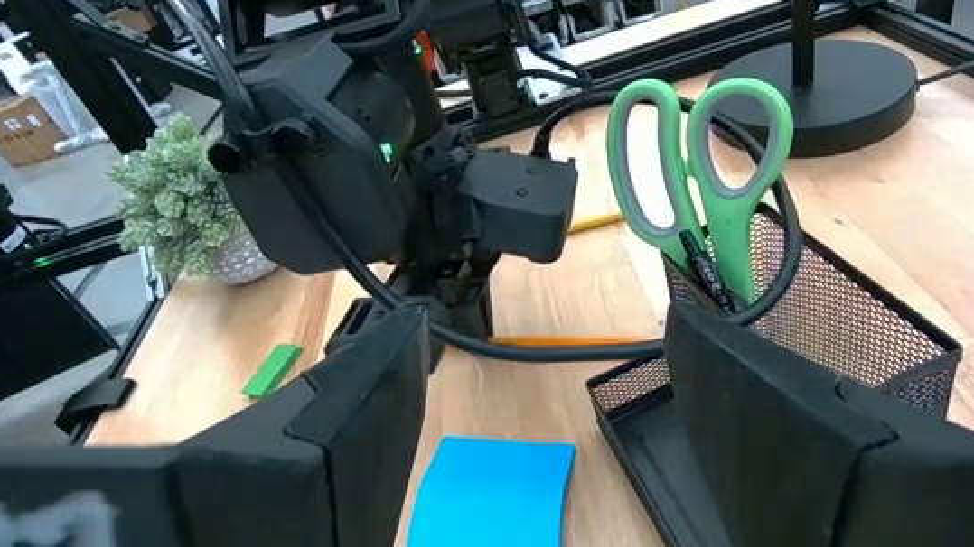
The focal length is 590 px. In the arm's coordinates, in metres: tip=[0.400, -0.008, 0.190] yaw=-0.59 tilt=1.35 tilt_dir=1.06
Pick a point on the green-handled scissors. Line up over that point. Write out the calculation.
Green-handled scissors: at (703, 168)
Spot straight below the gripper: below the picture
Error right in the picture ≈ 0.060 m
Error up in the picture ≈ 0.132 m
Picture right, in the arm's axes = (cos(yaw), sin(yaw)) = (cos(-0.59), sin(-0.59)) = (0.831, -0.556)
Picture up, in the arm's axes = (-sin(yaw), cos(yaw)) = (0.556, 0.831)
Move = error right × picture right + error up × picture up = 0.060 × (0.831, -0.556) + 0.132 × (0.556, 0.831) = (0.123, 0.076) m
Goal = tip + move = (0.400, -0.008) + (0.123, 0.076) = (0.523, 0.068) m
Distance to move = √(0.123² + 0.076²) = 0.145 m
Lined up before the move (within 0.02 m)? 0.145 ≥ 0.02, so no
